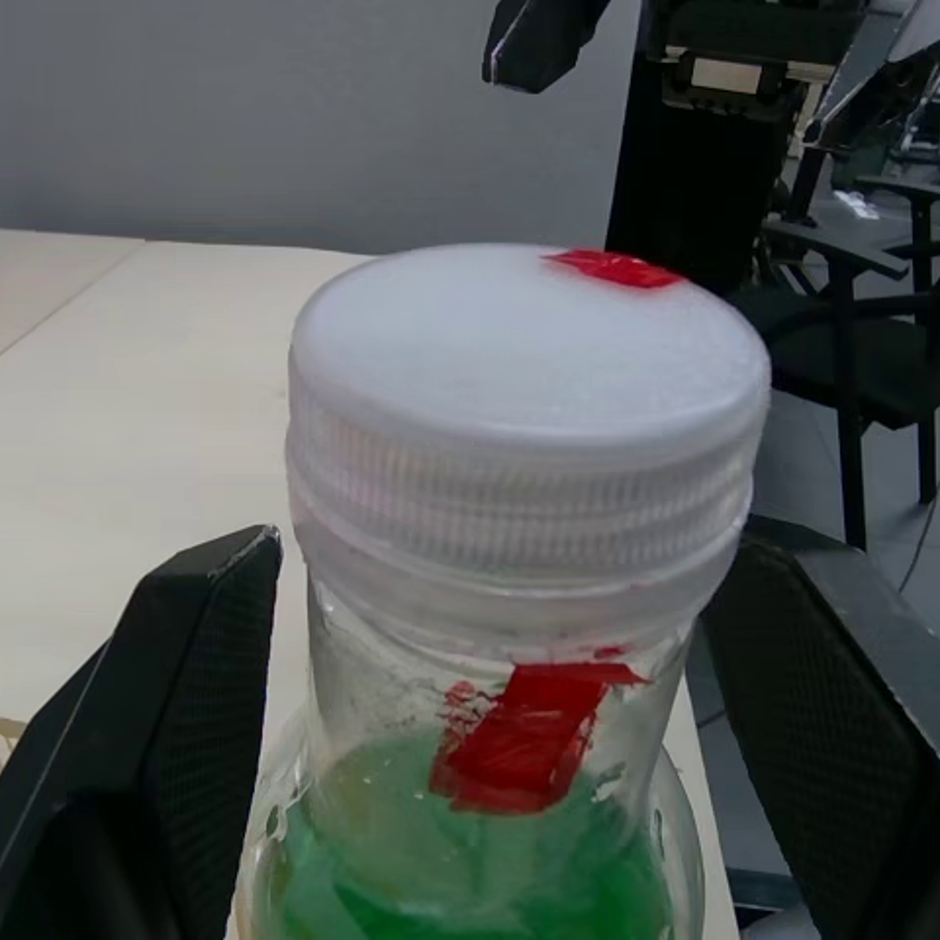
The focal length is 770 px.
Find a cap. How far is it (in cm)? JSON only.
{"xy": [592, 478], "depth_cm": 5.2}
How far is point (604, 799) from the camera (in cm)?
7.6
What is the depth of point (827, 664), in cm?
6.6
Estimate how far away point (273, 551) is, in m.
0.092
